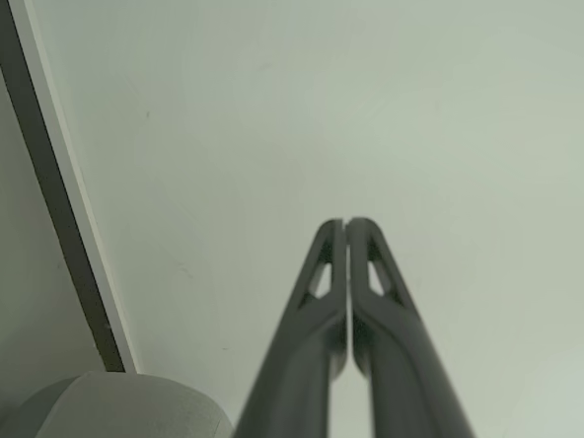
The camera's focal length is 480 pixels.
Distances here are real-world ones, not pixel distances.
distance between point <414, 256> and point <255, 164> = 306 millimetres.
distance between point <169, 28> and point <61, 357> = 606 millimetres.
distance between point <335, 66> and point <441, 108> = 159 millimetres.
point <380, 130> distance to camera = 685 millimetres.
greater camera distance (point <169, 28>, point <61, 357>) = Point <61, 357>.
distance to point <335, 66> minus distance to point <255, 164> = -97 millimetres.
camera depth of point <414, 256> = 797 millimetres.
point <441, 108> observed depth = 654 millimetres.
